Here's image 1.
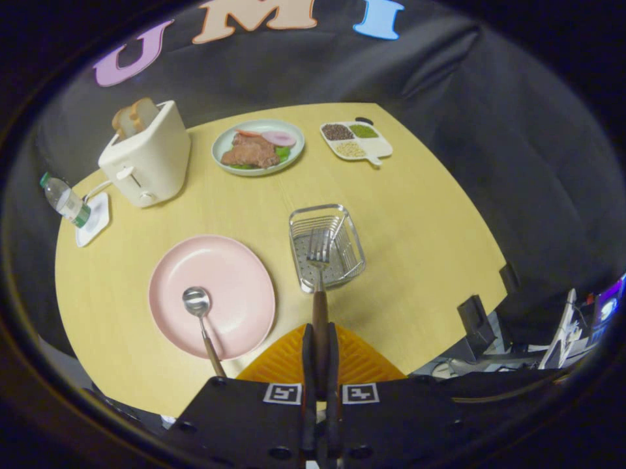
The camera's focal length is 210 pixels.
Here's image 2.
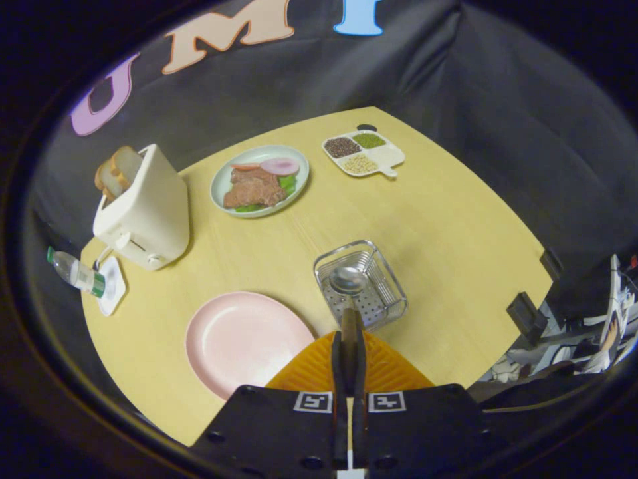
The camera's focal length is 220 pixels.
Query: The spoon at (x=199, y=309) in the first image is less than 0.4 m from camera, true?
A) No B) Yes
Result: B
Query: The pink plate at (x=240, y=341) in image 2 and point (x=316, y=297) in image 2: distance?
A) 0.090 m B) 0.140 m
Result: B
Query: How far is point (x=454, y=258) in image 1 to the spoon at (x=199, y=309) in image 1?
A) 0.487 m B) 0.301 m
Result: A
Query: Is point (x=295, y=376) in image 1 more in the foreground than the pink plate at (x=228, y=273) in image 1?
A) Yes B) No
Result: A
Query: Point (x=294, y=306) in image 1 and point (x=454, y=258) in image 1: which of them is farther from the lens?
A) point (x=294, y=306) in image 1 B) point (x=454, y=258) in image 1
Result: B
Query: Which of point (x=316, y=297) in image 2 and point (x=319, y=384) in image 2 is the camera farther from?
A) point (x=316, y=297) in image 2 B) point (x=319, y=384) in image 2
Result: A
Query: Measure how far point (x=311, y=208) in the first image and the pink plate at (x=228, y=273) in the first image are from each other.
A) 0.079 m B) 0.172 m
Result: B
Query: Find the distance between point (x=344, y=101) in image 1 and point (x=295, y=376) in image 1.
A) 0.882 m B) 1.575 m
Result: A
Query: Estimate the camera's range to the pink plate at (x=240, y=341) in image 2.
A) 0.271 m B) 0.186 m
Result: A
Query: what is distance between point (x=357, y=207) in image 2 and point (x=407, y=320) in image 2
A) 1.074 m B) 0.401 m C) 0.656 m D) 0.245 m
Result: D
